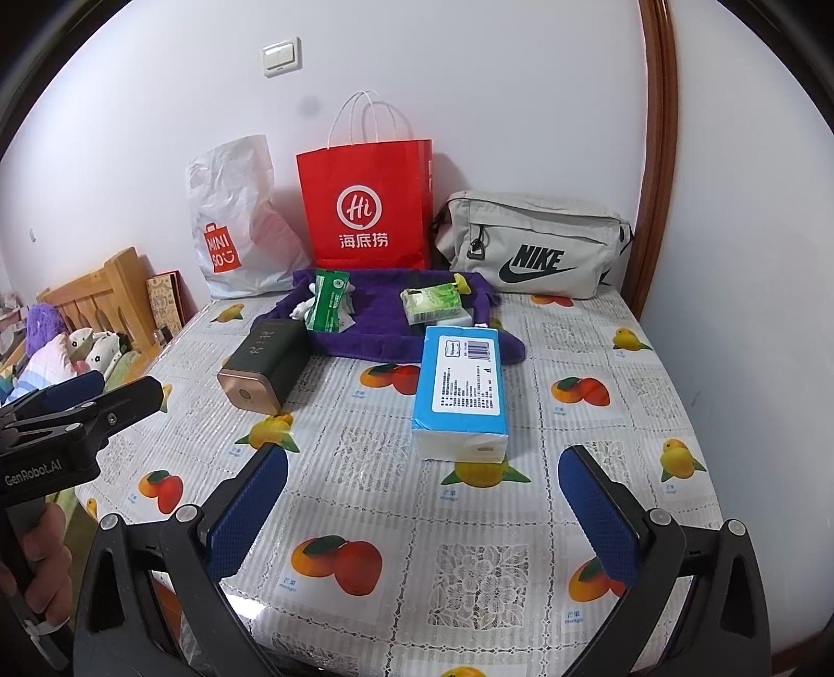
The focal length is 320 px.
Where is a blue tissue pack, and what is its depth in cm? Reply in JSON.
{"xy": [458, 422], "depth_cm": 28.5}
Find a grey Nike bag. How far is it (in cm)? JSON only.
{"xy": [525, 243], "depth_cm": 51.6}
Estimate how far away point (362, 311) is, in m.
0.53
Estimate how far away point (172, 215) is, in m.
0.65
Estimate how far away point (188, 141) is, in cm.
51.6
